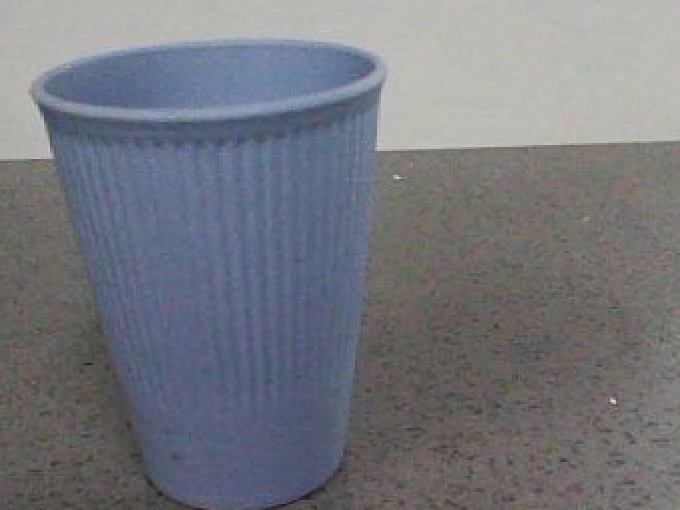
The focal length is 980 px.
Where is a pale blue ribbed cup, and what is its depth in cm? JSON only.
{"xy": [217, 159], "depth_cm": 20.2}
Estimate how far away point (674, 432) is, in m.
0.283
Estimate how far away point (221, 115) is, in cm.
19.7
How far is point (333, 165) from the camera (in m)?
0.215
